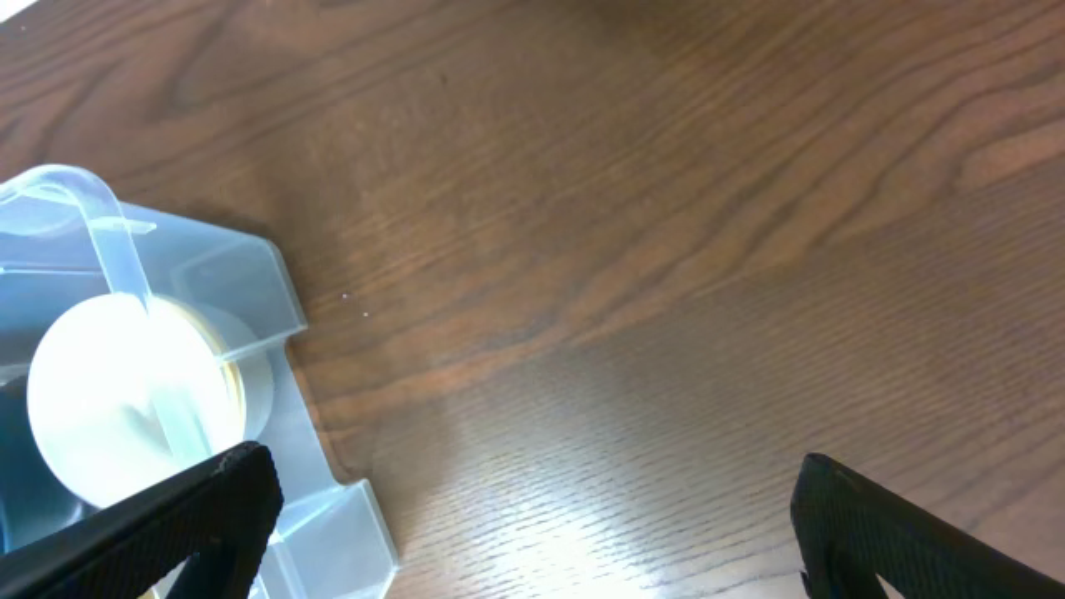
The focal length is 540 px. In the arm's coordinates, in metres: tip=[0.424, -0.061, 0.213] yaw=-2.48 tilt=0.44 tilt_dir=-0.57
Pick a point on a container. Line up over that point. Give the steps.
Container: pixel (135, 252)
Spot straight below the gripper: (588, 351)
Gap right in the image ≈ -0.174 m
Gap up in the image ≈ 0.049 m
Image right, in the arm's axes = (cos(yaw), sin(yaw)) = (cos(-2.48), sin(-2.48)) = (-0.789, -0.614)
Image up, in the arm's axes = (-sin(yaw), cos(yaw)) = (0.614, -0.789)
Move = gap right × image right + gap up × image up = -0.174 × (-0.789, -0.614) + 0.049 × (0.614, -0.789) = (0.167, 0.068) m
Goal = tip + move = (0.424, -0.061) + (0.167, 0.068) = (0.591, 0.007) m
Length of the move = √(0.167² + 0.068²) = 0.180 m
Lined up already (within 0.02 m)? 0.180 ≥ 0.02, so no
